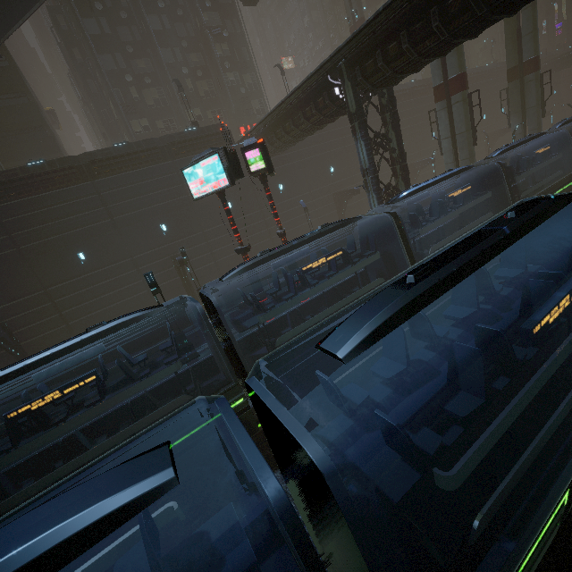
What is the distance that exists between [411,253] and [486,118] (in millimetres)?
46229

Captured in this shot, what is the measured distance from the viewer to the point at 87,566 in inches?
136

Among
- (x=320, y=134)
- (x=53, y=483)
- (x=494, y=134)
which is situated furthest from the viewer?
(x=494, y=134)

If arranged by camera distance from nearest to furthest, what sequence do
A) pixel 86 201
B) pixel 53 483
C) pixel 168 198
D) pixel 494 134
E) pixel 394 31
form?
pixel 53 483 < pixel 394 31 < pixel 86 201 < pixel 168 198 < pixel 494 134

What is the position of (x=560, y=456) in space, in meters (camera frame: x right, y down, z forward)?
(3.99, 2.47, 4.15)

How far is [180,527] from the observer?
8500 millimetres

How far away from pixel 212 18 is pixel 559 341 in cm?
4310

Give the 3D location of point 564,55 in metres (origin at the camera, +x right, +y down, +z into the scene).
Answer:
(43.20, -35.71, 44.38)

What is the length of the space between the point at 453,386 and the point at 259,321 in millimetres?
6168

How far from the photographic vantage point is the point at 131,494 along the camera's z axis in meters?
2.35

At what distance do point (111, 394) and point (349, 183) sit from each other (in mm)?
30146

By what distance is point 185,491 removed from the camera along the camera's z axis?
31.5 ft

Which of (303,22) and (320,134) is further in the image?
(303,22)

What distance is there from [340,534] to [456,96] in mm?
25703

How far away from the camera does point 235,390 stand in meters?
8.84

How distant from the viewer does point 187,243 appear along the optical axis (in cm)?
2444

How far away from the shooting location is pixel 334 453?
4219 mm

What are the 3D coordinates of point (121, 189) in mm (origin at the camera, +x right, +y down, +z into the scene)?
(-12436, -7353, 21688)

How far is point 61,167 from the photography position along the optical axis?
20.2 m

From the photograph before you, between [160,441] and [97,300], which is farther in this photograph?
[97,300]

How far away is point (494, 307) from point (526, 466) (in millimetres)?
3147

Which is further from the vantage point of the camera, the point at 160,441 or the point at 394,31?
the point at 394,31

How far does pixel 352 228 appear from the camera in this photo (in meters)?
33.2
